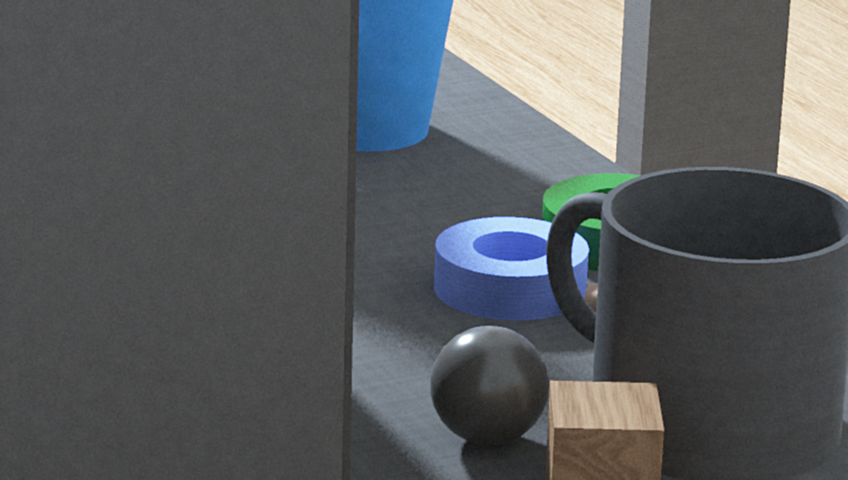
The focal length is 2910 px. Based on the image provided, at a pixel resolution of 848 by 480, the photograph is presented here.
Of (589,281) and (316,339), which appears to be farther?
(589,281)

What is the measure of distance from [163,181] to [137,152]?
0.01 meters

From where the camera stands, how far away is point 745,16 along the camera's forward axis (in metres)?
3.13

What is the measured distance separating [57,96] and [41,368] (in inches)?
3.42

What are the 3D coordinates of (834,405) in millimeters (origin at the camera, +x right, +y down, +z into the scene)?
(147, 59, 1040)

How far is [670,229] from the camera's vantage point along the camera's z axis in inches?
42.63

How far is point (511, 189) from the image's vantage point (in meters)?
1.29

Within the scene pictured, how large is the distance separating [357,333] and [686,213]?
0.14m

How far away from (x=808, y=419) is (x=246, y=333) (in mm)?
245

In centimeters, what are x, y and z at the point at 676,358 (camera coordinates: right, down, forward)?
(8.8, 4.1, 101.5)

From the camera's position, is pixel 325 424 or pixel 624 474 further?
pixel 624 474

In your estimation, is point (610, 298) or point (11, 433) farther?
point (610, 298)

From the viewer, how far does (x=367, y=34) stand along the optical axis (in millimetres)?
1294

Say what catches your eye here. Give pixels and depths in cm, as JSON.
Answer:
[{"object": "block", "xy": [604, 431], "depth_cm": 98.3}, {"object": "mug", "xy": [719, 319], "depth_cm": 100.4}]

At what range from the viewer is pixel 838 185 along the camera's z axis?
143.67 inches

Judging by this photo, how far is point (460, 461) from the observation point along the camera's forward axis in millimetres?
1039

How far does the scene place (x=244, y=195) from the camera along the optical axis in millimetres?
861

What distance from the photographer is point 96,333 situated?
872 millimetres
